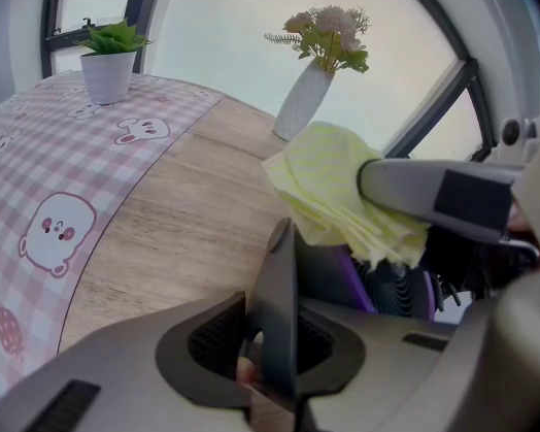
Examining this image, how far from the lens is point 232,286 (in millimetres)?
122

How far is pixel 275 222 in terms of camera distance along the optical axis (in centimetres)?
18.7

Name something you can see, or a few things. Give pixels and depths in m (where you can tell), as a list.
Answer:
- fan (284, 283)
- folded yellow cloth (338, 191): 0.098 m

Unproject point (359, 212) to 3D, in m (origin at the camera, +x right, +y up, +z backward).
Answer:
(0.058, 0.002, -0.095)

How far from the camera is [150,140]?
16.7 cm

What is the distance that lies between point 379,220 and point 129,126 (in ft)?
1.056

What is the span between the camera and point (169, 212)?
0.130m

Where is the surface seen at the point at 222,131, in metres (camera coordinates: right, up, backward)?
(-0.086, 0.156, -0.256)

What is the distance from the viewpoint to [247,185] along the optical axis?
20.3 centimetres

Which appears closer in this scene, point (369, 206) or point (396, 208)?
point (396, 208)

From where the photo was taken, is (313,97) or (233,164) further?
(313,97)

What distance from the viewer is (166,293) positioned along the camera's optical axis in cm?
9.4

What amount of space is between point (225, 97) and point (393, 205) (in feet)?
1.670

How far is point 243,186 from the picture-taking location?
0.650 ft

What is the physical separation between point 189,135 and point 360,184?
0.243 m

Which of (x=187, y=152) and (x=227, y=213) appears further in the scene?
(x=187, y=152)

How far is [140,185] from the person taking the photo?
0.422ft

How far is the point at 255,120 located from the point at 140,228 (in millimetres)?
370
